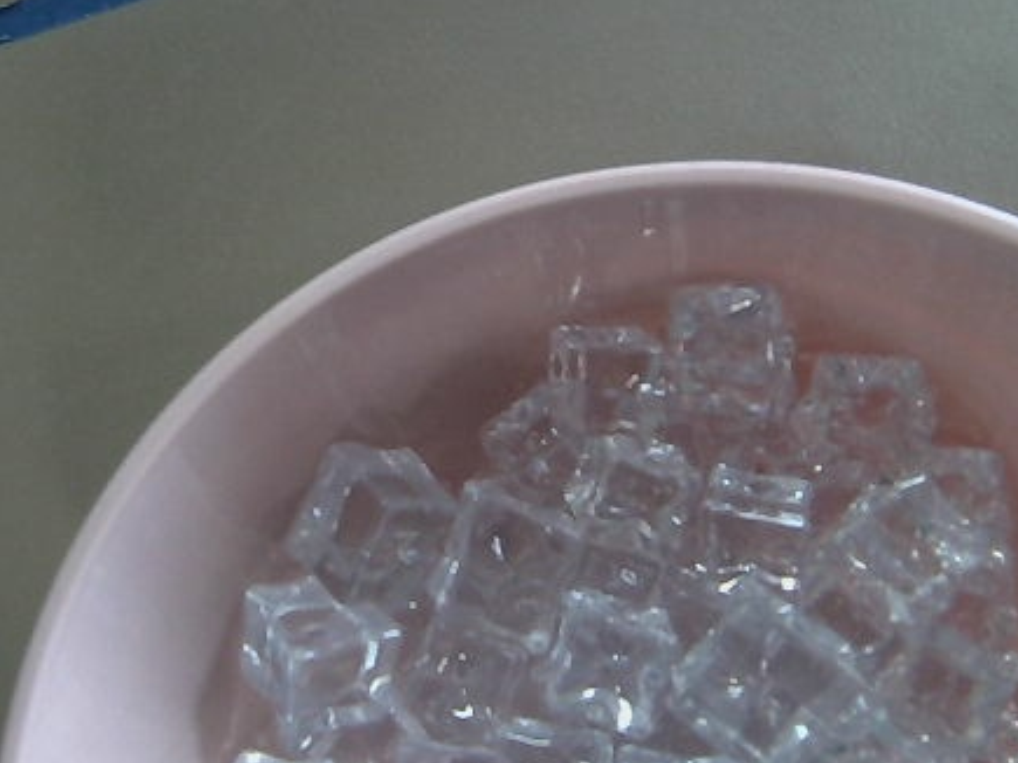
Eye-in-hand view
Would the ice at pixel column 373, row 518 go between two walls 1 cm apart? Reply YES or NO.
NO.
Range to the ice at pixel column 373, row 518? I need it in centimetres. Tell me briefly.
The z-distance from the camera to the ice at pixel column 373, row 518 is 21.0 cm.
